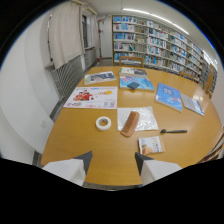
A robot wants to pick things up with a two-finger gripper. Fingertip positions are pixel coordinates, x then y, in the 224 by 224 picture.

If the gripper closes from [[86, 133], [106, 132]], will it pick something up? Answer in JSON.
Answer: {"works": false, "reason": "misses"}

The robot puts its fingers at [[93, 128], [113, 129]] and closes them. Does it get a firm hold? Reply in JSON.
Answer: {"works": false, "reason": "slips"}

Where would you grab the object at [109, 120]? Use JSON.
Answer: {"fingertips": [[94, 125], [113, 122]]}

